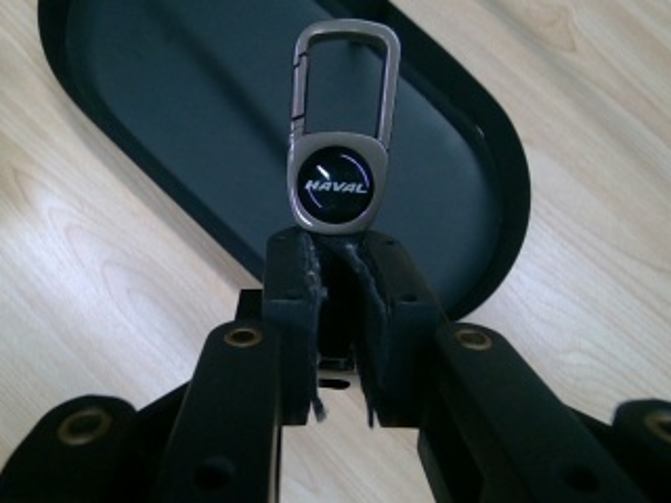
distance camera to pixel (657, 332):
27.8 cm
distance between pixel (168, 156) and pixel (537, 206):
21.6 cm
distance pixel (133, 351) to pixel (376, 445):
14.5 cm
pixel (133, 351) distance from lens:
24.5 cm
